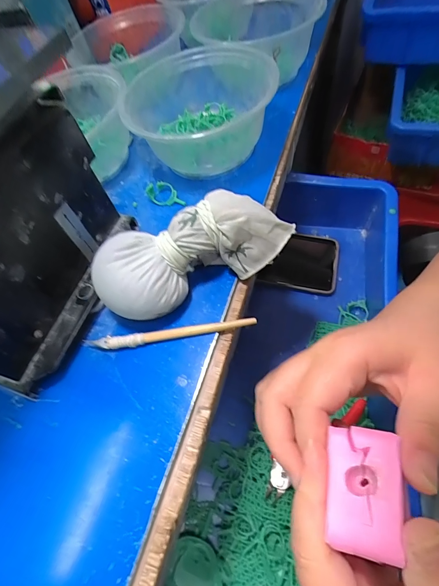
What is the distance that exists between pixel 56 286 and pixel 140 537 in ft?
0.537

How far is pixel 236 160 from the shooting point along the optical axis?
297 mm

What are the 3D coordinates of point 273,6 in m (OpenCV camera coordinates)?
(0.060, -0.318, 0.356)

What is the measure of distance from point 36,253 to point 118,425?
12.1 centimetres

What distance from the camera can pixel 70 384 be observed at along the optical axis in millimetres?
224

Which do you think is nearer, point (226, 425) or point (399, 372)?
point (399, 372)

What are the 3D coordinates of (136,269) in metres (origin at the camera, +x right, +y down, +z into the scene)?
(-0.054, -0.015, 0.209)

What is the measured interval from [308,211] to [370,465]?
1.098 ft

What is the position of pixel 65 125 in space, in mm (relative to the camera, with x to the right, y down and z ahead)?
(-96, -104, 200)

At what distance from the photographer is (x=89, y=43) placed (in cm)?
40.6

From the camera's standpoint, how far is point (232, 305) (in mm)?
238

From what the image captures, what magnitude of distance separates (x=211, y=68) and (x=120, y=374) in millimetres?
286

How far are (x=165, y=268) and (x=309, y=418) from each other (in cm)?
12.7

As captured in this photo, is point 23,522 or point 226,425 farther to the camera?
point 226,425

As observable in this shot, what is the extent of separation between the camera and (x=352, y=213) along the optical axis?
398mm

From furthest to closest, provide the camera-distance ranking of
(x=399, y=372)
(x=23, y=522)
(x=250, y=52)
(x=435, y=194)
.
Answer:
(x=435, y=194)
(x=250, y=52)
(x=23, y=522)
(x=399, y=372)

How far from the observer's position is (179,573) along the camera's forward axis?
0.260 metres

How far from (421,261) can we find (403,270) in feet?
0.081

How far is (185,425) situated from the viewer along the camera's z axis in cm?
19.7

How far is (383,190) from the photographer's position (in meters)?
0.355

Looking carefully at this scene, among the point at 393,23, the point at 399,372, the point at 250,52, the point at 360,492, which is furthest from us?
the point at 393,23

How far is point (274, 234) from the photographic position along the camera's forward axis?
9.22 inches

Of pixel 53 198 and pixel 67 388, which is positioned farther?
pixel 67 388
